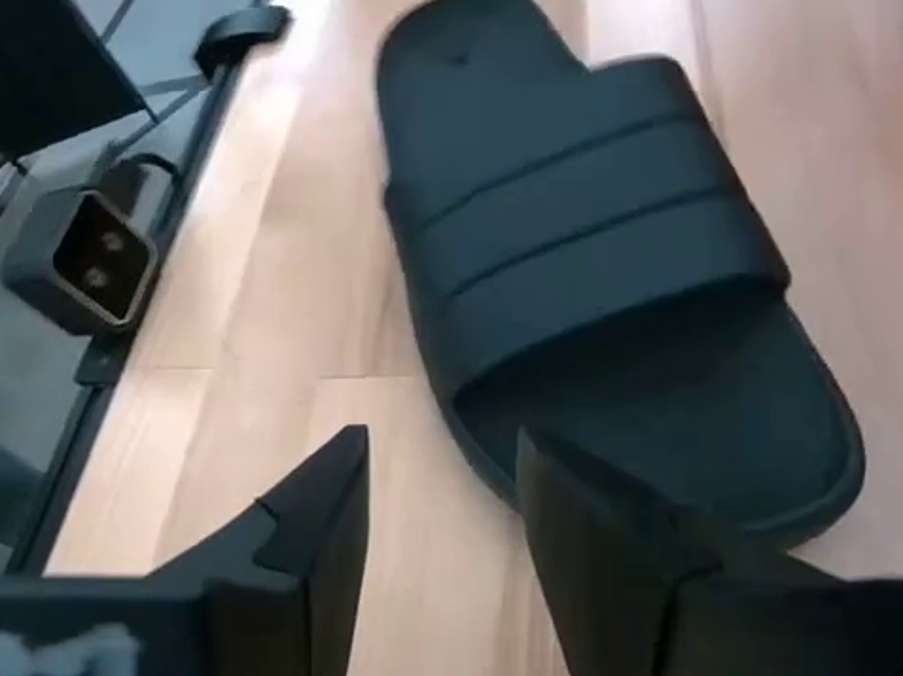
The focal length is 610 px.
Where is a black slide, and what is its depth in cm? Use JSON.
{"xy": [610, 330], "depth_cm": 15.4}
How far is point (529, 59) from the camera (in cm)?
23.1
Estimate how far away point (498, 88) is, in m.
0.228
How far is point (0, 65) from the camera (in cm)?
183.1
